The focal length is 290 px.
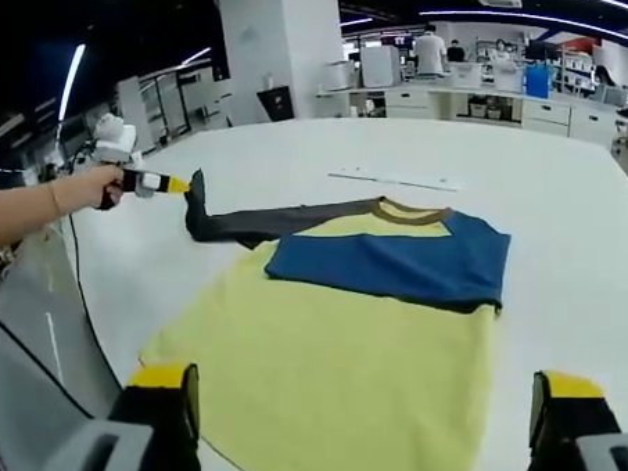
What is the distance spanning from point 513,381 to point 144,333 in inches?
17.05

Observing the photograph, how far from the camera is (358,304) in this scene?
1.014 ft

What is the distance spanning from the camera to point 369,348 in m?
0.259

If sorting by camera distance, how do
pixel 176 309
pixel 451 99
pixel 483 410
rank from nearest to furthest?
1. pixel 483 410
2. pixel 176 309
3. pixel 451 99

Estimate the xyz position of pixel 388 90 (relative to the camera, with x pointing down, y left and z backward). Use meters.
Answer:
(-1.273, -0.617, -2.261)

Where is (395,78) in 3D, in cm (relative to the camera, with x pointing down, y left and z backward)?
(-146.4, -70.9, -233.7)

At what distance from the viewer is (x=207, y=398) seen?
0.804ft

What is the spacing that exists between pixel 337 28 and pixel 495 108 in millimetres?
2644

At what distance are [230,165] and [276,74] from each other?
244.0 centimetres

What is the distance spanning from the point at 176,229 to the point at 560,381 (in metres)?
0.651

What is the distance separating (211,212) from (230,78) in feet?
10.939

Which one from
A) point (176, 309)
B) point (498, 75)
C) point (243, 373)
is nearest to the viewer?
point (243, 373)

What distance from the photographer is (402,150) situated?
72.2cm

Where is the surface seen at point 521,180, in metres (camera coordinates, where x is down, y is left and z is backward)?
(-0.114, -0.420, -0.478)

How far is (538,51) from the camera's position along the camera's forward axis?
129.65 inches

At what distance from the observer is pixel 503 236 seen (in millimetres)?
337

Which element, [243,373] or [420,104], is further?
[420,104]

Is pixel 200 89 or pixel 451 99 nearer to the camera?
pixel 451 99

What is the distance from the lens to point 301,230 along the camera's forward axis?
455 millimetres

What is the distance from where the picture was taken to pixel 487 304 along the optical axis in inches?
10.00

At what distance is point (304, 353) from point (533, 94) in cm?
248.0

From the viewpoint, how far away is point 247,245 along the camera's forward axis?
0.470 meters

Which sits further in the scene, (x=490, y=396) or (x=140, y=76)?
(x=140, y=76)
